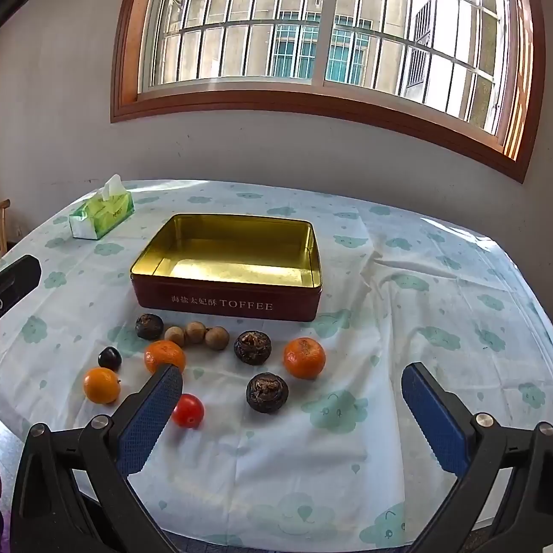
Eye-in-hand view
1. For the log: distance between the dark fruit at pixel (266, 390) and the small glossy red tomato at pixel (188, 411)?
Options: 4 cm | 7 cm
7 cm
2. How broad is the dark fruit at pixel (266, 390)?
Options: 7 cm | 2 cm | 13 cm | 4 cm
4 cm
